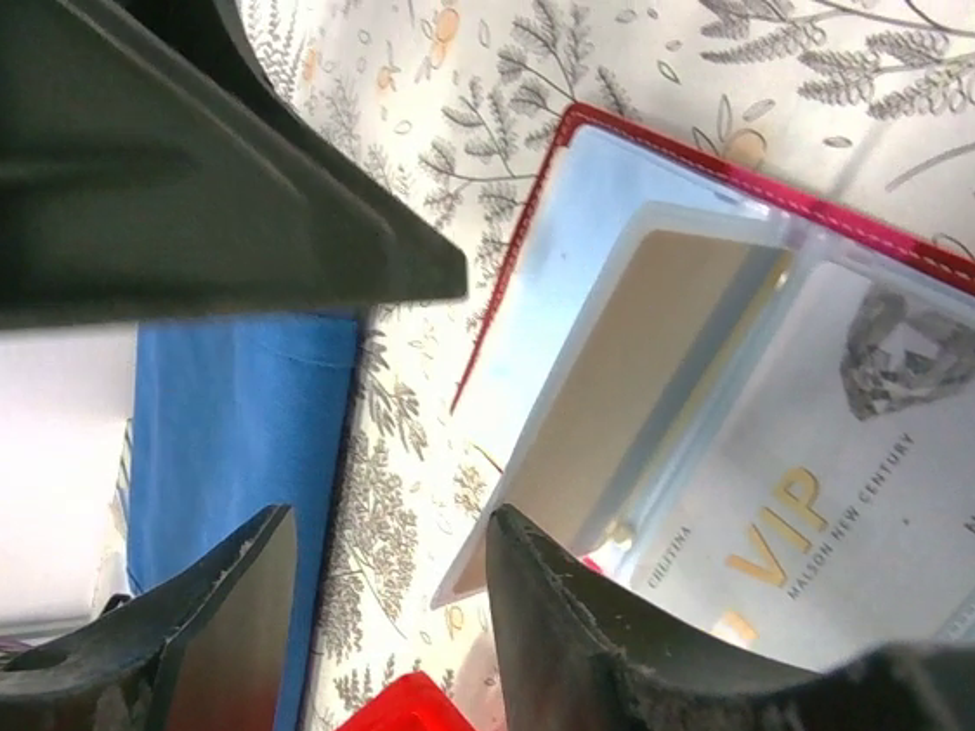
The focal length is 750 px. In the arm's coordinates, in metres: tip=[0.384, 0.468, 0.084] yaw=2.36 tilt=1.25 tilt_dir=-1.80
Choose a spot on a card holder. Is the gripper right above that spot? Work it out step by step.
Card holder: pixel (786, 408)
Going straight down, the gripper lands at: (593, 509)
Error right in the image: about 0.044 m
Error up in the image: about 0.021 m
Image right, in the arm's axes = (cos(yaw), sin(yaw)) = (cos(2.36), sin(2.36)) = (-0.710, 0.704)
Image up, in the arm's axes = (-sin(yaw), cos(yaw)) = (-0.704, -0.710)
Move = error right * image right + error up * image up = 0.044 * (-0.710, 0.704) + 0.021 * (-0.704, -0.710) = (-0.046, 0.016) m
Goal = tip + move = (0.384, 0.468) + (-0.046, 0.016) = (0.338, 0.484) m
Length of the move = sqrt((-0.046)^2 + 0.016^2) = 0.049 m
Lined up (within 0.02 m)? 0.049 >= 0.02, so no
